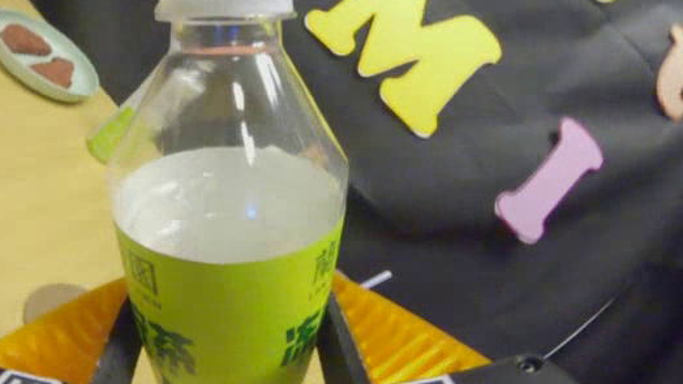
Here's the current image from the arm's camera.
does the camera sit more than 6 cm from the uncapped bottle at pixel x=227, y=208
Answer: yep
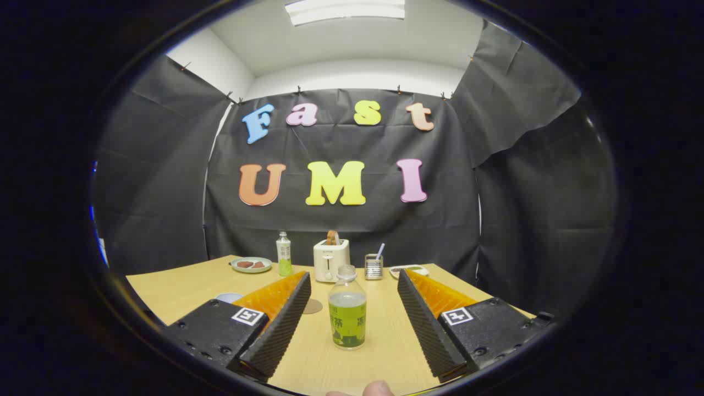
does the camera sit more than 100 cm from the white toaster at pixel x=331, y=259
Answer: nope
